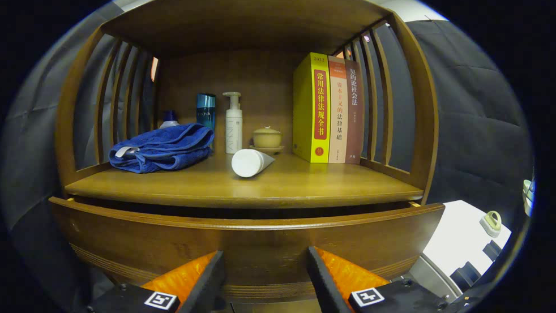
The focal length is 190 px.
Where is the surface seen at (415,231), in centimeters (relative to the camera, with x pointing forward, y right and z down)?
(13.9, 14.7, 8.1)

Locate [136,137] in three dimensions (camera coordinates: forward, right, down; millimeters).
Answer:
(280, -267, -53)

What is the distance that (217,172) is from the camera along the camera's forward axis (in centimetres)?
26.2

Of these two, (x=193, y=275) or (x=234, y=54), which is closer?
(x=193, y=275)

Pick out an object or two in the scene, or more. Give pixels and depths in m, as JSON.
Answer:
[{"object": "drawer", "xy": [249, 240], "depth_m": 0.119}, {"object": "bench", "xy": [244, 188], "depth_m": 0.197}]

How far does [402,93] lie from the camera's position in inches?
30.38

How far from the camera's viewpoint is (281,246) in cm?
12.2

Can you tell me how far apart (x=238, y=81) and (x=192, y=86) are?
0.133 meters

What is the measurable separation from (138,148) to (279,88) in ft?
1.287

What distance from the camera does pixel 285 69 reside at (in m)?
0.480

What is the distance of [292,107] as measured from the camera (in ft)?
1.649

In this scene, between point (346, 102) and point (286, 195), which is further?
point (346, 102)

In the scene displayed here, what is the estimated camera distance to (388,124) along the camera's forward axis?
0.928 feet

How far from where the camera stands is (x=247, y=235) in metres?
0.119

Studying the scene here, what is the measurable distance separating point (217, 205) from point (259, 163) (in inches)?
3.30

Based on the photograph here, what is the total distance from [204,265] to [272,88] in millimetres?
494

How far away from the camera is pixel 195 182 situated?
0.683 ft

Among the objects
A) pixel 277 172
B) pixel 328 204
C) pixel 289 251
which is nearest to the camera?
pixel 289 251
